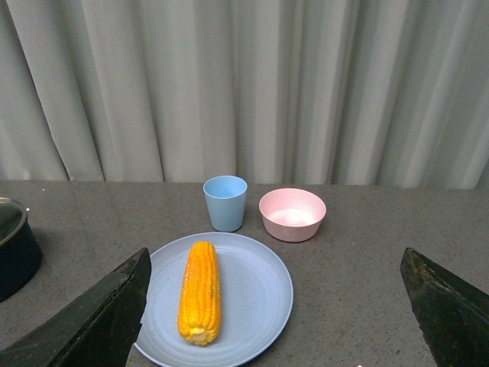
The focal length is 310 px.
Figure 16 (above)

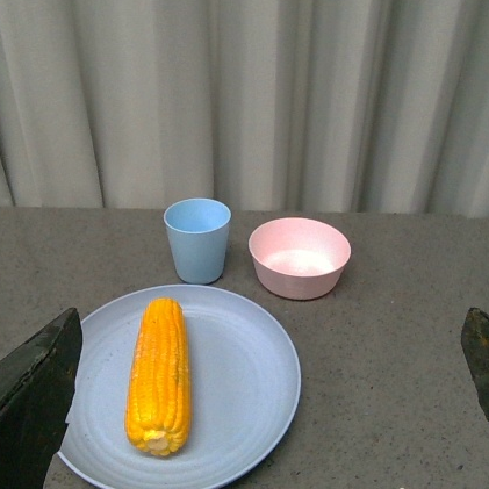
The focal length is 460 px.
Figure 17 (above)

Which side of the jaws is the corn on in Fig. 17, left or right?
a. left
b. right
a
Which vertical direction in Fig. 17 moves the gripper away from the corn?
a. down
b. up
b
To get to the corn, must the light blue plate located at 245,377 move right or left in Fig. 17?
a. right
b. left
b
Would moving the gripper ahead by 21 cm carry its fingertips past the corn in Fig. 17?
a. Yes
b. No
a
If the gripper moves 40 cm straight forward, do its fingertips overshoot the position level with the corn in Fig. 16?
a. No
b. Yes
b
